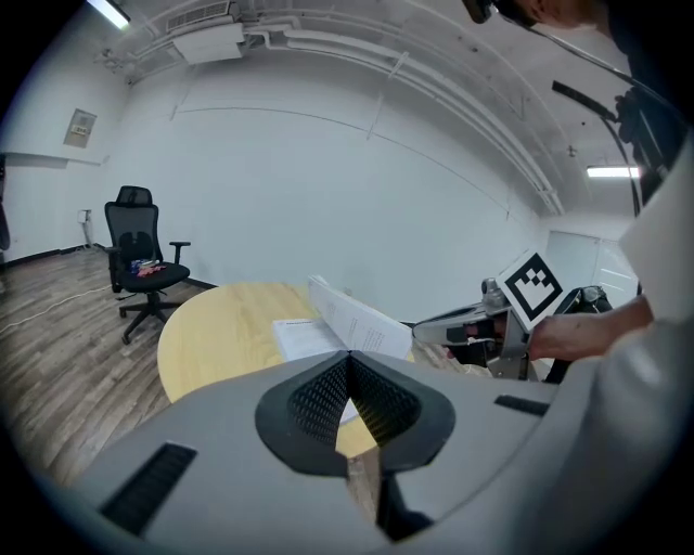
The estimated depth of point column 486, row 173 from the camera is 1.76 m.
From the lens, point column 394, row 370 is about 0.08 m away.
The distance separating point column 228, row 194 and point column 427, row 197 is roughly 2.22 m.
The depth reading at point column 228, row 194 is 1.40 m.
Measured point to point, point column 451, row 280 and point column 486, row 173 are 1.71 m apart.
